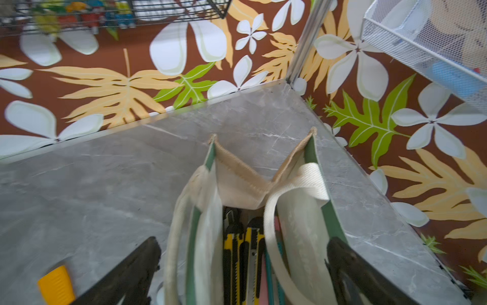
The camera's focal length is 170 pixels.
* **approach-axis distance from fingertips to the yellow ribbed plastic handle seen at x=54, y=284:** 91 millimeters
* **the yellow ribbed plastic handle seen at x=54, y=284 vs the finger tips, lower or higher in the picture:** lower
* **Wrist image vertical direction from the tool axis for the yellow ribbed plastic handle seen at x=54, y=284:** down
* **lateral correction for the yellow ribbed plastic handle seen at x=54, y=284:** left
